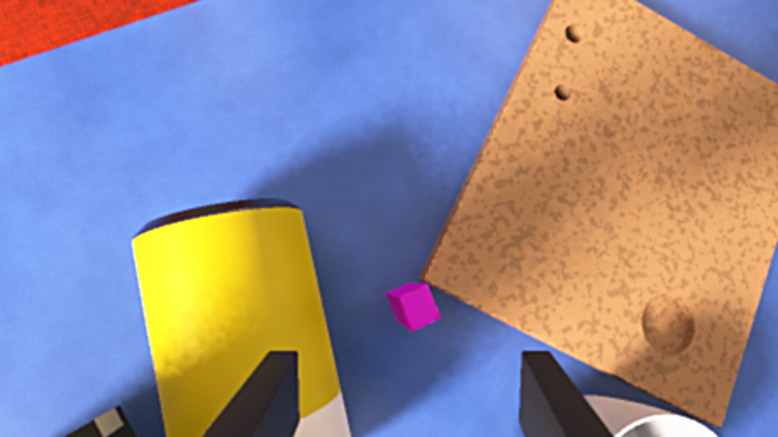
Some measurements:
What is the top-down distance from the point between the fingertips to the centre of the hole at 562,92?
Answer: About 0.164 m
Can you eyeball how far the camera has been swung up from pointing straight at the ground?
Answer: About 9°
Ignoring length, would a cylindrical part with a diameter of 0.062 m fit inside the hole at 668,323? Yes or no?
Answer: No
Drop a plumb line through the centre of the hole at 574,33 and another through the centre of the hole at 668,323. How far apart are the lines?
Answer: About 0.168 m
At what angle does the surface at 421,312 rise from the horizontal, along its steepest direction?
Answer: About 0°
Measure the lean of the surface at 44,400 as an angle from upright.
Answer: About 90°
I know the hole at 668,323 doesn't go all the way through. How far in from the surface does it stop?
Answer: About 0.006 m
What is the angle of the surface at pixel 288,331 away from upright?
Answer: About 51°
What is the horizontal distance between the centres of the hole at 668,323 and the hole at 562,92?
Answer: About 0.137 m
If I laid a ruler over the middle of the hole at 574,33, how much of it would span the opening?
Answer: About 0.011 m
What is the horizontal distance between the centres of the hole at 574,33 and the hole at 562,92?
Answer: About 0.037 m
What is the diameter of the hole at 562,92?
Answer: About 0.010 m
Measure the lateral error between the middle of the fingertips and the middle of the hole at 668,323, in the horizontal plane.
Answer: About 0.152 m
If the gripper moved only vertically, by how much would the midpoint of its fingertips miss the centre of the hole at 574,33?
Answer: About 0.199 m
